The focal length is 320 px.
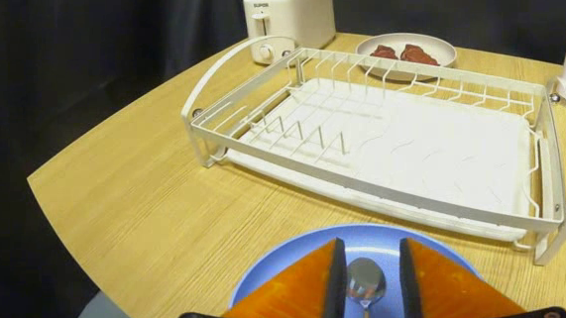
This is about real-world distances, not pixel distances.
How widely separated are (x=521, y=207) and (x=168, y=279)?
1.177ft

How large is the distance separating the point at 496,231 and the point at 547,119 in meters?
0.158

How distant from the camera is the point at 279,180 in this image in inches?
14.63

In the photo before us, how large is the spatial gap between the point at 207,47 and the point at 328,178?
30.15 inches

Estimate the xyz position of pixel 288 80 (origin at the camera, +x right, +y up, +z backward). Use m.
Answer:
(0.007, 0.150, -0.534)

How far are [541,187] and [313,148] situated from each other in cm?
27.2

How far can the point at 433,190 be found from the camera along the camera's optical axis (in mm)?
302

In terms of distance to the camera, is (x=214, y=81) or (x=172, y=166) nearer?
(x=172, y=166)

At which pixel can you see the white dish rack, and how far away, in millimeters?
(398, 139), 374 millimeters

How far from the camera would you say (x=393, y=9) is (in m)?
0.681

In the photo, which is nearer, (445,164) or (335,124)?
(445,164)

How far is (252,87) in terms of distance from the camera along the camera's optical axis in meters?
0.418

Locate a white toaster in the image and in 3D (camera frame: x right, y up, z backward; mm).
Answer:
(289,16), at (1, 271, -498)

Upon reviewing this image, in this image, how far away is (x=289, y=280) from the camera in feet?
0.400

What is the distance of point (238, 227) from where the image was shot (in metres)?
0.334

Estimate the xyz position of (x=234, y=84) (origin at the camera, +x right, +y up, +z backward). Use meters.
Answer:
(-0.095, 0.154, -0.592)

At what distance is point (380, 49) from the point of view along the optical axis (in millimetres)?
570

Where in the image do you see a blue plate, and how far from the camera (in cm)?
(369, 237), 24.8 cm

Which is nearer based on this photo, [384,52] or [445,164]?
[445,164]

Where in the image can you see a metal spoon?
(366, 285)

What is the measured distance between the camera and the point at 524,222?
0.604ft
